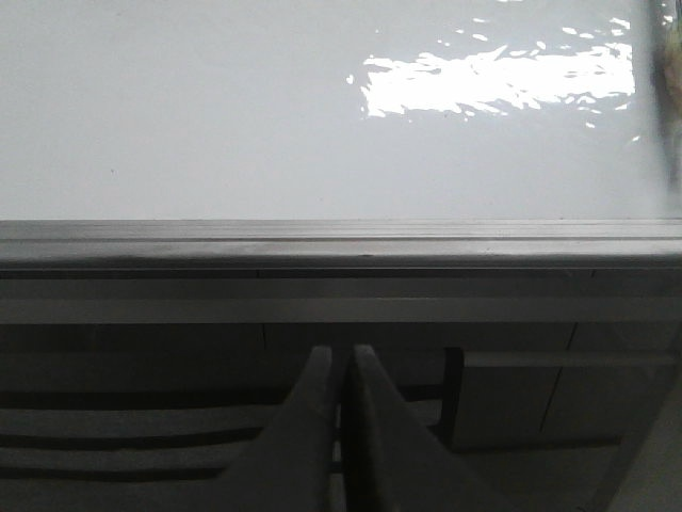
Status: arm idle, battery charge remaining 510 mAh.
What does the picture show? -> A gripper's dark fingers in front of a shiny, pale surface with a grey edge and a shadowy area of dark bars beneath it.
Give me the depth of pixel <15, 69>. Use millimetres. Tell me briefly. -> Approximately 244 mm.
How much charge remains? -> 510 mAh
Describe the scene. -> A glossy, pale surface fills the top of the view, with a bright patch of reflected light toward the right and a grey metallic-looking edge along its front. Below it is a dim area with dark horizontal bars or slats. Two dark gripper fingers come up from the bottom centre.
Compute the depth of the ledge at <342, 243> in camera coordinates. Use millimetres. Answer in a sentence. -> That's 232 mm.
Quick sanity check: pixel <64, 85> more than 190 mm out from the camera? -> Yep.
